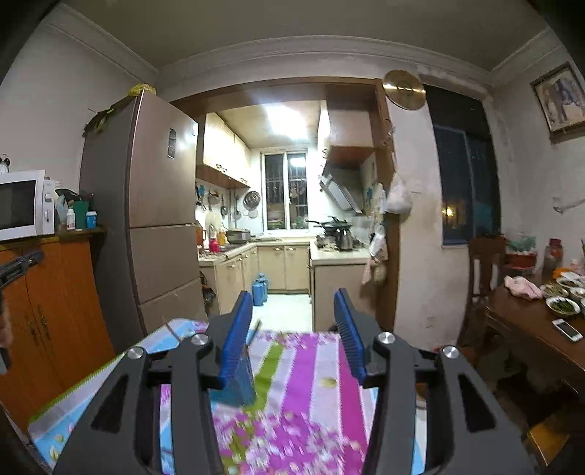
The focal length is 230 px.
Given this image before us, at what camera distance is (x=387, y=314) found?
1550mm

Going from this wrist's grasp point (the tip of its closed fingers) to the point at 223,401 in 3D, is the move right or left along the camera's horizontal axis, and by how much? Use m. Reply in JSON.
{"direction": "left", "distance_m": 0.154}

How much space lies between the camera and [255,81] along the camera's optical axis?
53.15 inches

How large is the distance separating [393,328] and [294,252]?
1984 mm

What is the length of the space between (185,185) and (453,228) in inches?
75.55

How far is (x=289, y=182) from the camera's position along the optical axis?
373.2 cm

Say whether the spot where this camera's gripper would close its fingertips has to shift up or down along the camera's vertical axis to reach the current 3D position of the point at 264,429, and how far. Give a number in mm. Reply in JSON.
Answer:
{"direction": "down", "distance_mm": 323}

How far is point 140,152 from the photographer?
82.4 cm

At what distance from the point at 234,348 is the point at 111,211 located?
1.160 metres

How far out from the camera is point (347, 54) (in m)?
1.275

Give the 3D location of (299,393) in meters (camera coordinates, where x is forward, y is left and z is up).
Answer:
(0.423, -0.012, -0.343)

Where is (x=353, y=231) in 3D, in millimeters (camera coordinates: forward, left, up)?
(2667, -725, 121)

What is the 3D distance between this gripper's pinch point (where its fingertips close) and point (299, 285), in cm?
322.4

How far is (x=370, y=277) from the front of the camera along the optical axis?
1559mm

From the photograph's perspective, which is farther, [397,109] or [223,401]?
[397,109]

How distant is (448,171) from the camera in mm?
1374

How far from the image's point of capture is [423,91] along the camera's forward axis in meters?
1.227

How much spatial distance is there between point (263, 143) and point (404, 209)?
2777 mm

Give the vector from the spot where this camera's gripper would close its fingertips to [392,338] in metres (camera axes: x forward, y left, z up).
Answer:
(-0.055, -0.037, 0.000)

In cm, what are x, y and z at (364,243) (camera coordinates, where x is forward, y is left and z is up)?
(234.3, -75.7, -1.9)

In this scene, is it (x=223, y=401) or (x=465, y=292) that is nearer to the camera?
(x=223, y=401)

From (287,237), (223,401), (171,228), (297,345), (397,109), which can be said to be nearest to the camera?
(223,401)

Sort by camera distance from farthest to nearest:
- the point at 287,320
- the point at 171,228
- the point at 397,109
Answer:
the point at 287,320 → the point at 397,109 → the point at 171,228

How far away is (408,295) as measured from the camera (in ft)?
4.646

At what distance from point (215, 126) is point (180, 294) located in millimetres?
1840

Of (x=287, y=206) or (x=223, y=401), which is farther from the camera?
(x=287, y=206)

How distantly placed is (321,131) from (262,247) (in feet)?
5.984
